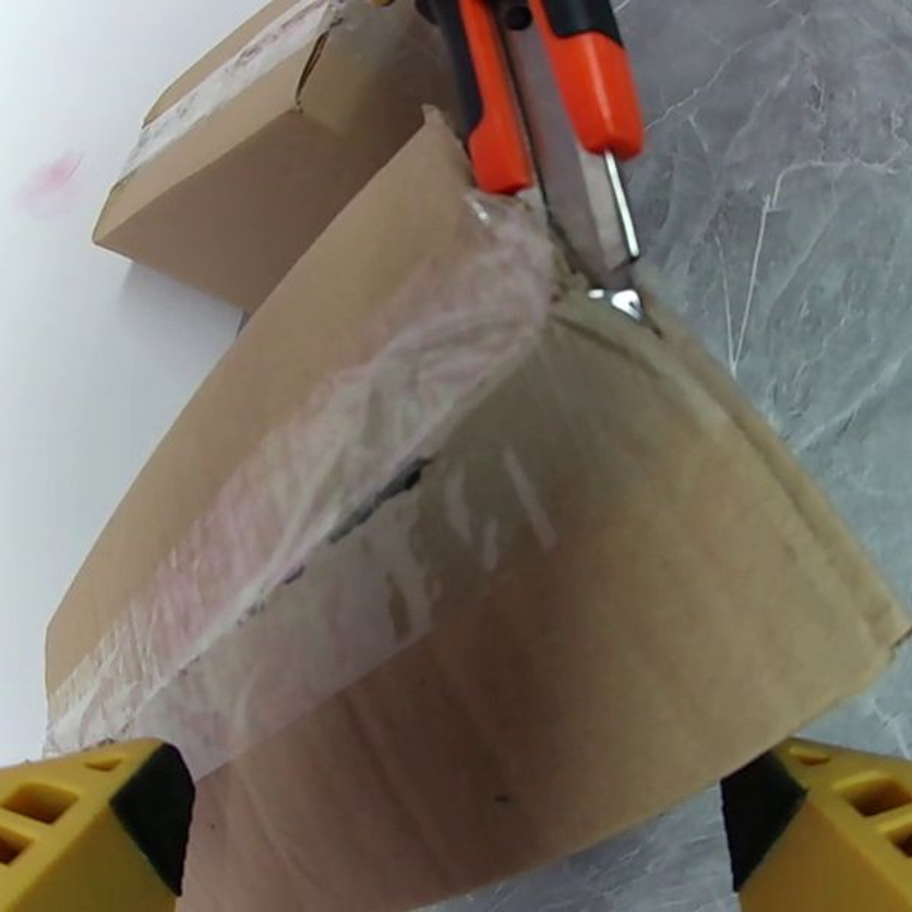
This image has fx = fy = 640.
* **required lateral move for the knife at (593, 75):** right
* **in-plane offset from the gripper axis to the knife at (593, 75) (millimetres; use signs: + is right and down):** [18, -100]
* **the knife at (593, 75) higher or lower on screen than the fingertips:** higher
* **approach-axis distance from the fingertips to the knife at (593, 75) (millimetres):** 39
